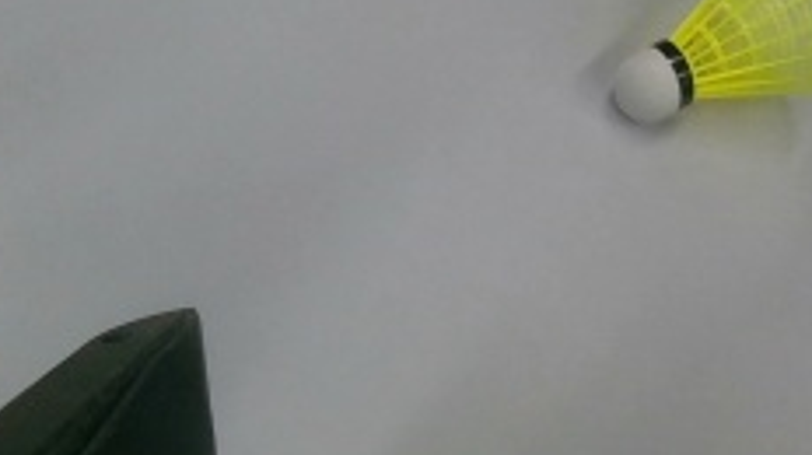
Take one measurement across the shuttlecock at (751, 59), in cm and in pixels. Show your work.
True size ≈ 4.7 cm
Opposite edges: (697, 1), (783, 93)
Size in the image = √((783 − 697)² + (93 − 1)²) = 126 px
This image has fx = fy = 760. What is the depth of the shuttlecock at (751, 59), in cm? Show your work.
Distance = focal length × true size / size in the image = 760 × 4.7 / 126 = 28.3 cm
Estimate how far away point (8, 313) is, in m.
0.209
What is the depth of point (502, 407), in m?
0.239
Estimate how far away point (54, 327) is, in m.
0.212
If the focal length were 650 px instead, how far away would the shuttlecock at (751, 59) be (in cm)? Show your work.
Distance = focal length × true size / size in the image = 650 × 4.7 / 126 = 24.2 cm
